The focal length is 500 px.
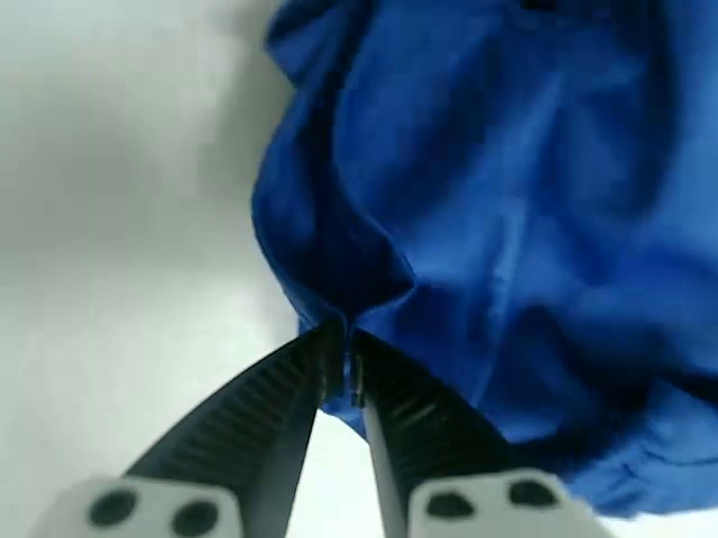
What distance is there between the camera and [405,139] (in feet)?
0.422

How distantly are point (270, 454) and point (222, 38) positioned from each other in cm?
9.9

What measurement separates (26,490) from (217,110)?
0.127m

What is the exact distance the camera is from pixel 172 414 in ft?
0.494

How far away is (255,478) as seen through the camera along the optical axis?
0.082 meters

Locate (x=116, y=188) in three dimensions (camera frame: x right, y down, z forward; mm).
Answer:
(-66, -21, 132)

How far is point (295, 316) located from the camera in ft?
0.482

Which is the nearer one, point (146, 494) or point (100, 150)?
point (146, 494)

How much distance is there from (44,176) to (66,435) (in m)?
0.075

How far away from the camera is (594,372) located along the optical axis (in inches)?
5.82

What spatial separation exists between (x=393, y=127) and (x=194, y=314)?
0.247 ft

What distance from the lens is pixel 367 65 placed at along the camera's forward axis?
0.120 m

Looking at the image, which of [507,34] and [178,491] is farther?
[507,34]

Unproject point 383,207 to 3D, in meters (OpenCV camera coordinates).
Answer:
(0.003, -0.016, 0.130)

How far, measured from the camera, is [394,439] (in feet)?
0.301

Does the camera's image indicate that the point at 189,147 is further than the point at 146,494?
Yes

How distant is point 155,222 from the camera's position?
13.6cm

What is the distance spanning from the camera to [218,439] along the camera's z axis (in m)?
0.090

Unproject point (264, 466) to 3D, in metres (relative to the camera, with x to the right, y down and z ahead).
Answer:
(-0.018, 0.033, 0.085)

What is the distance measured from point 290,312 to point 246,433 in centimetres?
5.7
